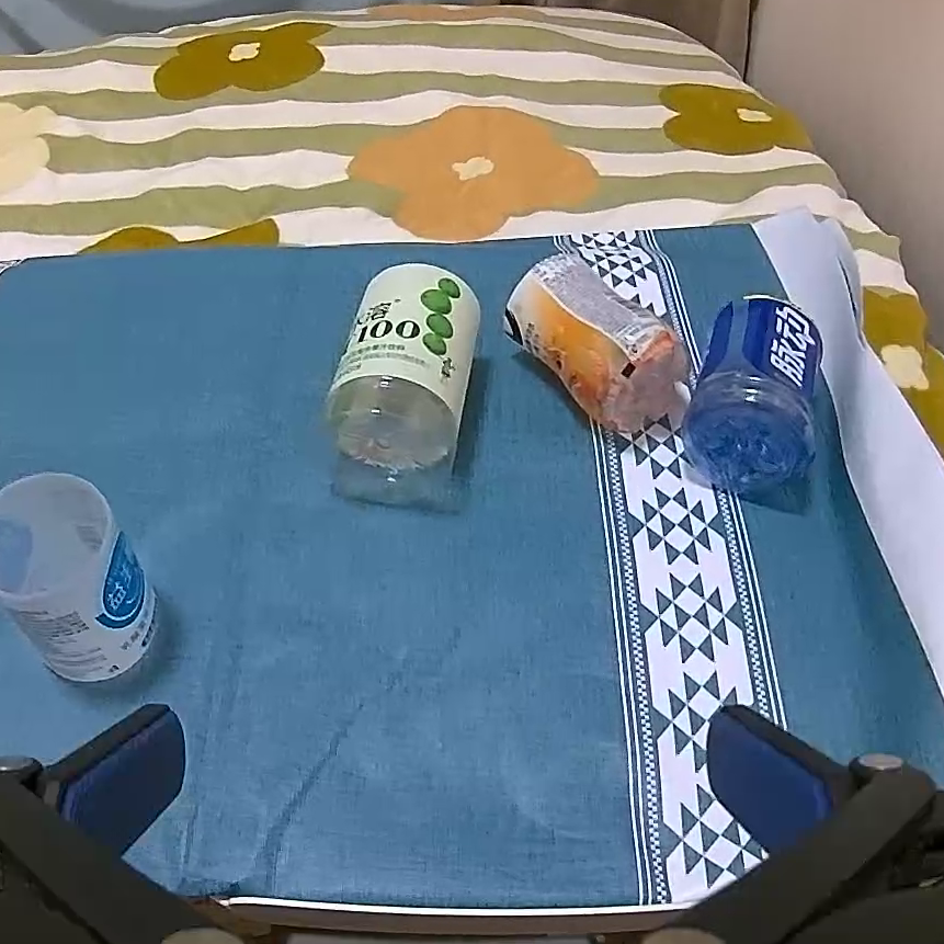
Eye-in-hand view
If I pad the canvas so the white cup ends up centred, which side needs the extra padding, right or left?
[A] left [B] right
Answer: [A] left
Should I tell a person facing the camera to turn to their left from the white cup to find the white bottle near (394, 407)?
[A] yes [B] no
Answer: [A] yes
